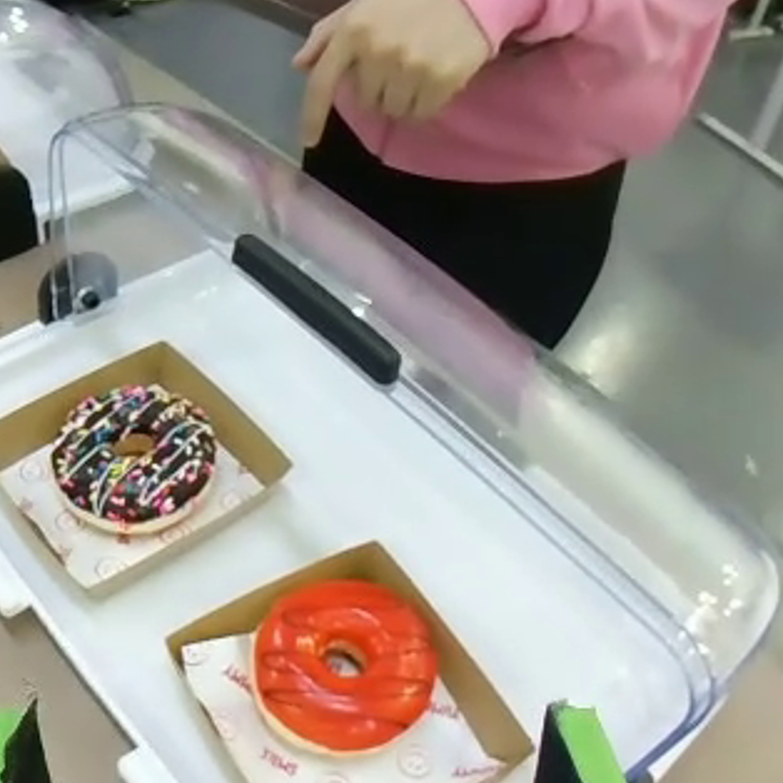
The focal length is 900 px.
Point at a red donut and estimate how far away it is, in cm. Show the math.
Location: (347, 659)
Edge pixels: (255, 668), (437, 668)
Span in the image = 437 - 255 = 182 px
Physical span ≈ 9.0 cm
Depth = focal length · physical span / span in the image = 900 · 9.0 / 182 = 44.5 cm
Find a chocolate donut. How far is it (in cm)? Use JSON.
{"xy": [135, 447], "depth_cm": 50.8}
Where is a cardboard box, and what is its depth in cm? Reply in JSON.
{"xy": [8, 440], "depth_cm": 51.7}
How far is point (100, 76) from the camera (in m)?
0.527
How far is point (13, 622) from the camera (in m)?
0.468
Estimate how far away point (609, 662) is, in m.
0.479
